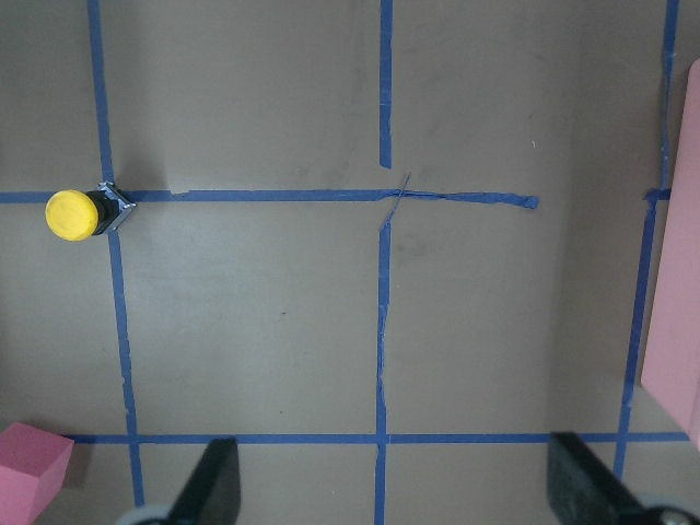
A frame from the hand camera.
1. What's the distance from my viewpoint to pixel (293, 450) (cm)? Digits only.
49.7
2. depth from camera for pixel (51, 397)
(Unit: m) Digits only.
0.487
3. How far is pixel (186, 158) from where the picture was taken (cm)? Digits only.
44.1
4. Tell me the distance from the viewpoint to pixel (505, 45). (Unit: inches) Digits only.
16.6
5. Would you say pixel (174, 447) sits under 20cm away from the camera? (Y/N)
N.
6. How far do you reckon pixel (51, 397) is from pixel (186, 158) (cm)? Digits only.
26.8
